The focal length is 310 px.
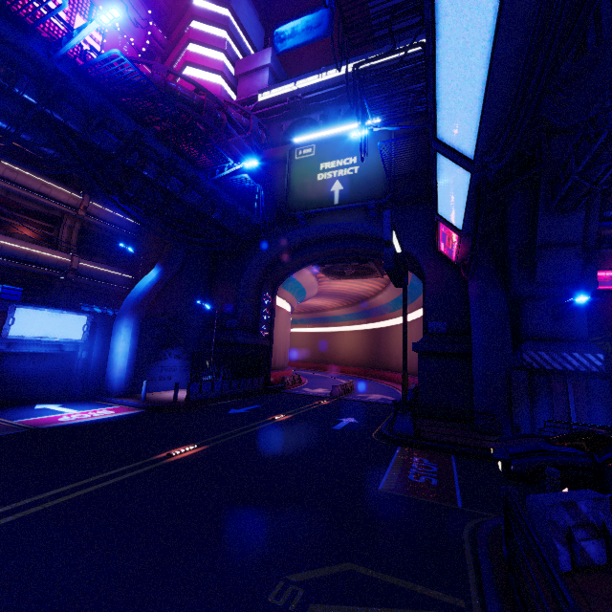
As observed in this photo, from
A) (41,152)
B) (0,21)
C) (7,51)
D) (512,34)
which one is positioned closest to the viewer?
(512,34)

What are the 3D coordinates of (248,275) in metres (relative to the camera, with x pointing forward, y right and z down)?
(23.94, -4.53, -2.36)

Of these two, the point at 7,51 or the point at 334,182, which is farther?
the point at 334,182

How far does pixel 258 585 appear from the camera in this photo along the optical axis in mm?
4203

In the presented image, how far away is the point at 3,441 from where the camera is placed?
945cm

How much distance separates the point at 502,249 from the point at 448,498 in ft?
47.2

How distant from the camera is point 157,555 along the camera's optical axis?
15.4 feet

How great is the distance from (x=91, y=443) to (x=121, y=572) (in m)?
6.90

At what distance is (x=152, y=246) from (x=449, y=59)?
2498 cm

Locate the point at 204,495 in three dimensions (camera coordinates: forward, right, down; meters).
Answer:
(6.68, -2.22, 4.14)

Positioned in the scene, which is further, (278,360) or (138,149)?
(278,360)

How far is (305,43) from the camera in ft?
121

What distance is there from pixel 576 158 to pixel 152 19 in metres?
36.0

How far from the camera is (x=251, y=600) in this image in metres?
3.96

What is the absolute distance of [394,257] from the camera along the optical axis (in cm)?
918

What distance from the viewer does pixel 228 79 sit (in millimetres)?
29750

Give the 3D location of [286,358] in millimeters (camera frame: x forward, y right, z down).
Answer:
(34281, -2196, 5839)

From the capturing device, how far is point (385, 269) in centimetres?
915

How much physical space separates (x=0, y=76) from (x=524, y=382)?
2226 cm

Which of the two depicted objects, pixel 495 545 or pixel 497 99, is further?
pixel 497 99

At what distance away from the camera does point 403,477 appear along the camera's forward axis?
8.32m

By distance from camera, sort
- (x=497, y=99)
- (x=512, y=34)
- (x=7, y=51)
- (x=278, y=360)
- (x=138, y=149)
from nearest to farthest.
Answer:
1. (x=512, y=34)
2. (x=497, y=99)
3. (x=7, y=51)
4. (x=138, y=149)
5. (x=278, y=360)

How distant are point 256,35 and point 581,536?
4619 cm
